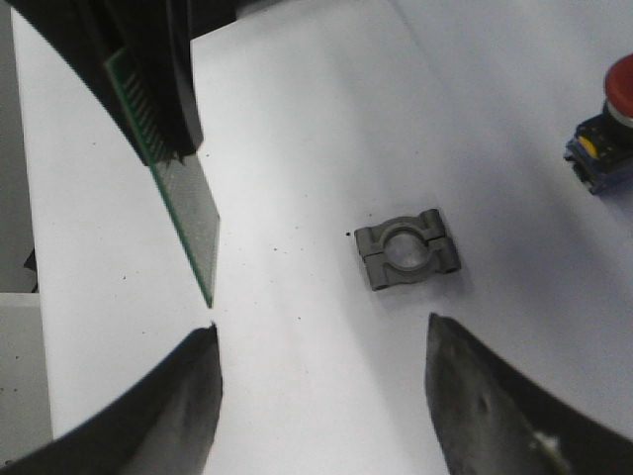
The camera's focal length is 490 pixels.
- When you look at this photo, can you tell me which of the two, the point at [159, 454] or the point at [526, 301], is positioned farther away from the camera that took it? Answer in a sentence.
- In this photo, of the point at [159, 454] and the point at [526, 301], the more distant one is the point at [526, 301].
- What is the true 3D distance from the point at [453, 118] to the point at [242, 375]? (Unit: mm) No need to be exact. Answer in a sentence.
- The straight-line distance between the point at [453, 118] and the point at [242, 375] is 211 mm.
- what is distance of the point at [24, 78] to the camera
(Unit: mm) No need to be exact. Answer in a sentence.
- The range from the camera to the point at [24, 78] is 416 mm.
- Measure the straight-line distance from the point at [497, 99] to the point at [24, 78]. (Unit: mm) No need to be exact. Answer in a sentence.
- Measured point to point, the point at [497, 99] and the point at [24, 78] are 380 mm apart.
- For this image, determine the depth of the point at [453, 118]. (Unit: mm) No need to be exact. Answer in a sentence.
- From the look of it, the point at [453, 118] is 324 mm from the camera.
- Camera distance of the point at [497, 99]? (Unit: mm) No need to be exact. Answer in a sentence.
- The point at [497, 99] has a depth from the camera of 323 mm.
- how far away is the point at [242, 375] from the camera in this shot
(Unit: mm) No need to be exact. Answer in a sentence.
- The estimated depth of the point at [242, 375] from the camera is 285 mm.
